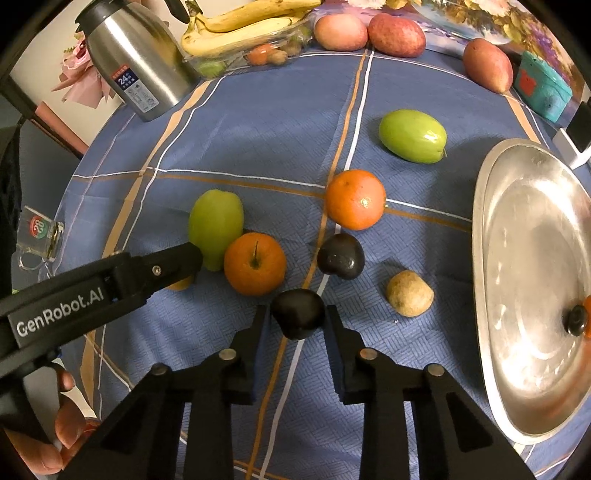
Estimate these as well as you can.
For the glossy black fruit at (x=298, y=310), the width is 26 mm.
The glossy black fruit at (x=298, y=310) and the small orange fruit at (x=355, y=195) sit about 67 mm from each other.
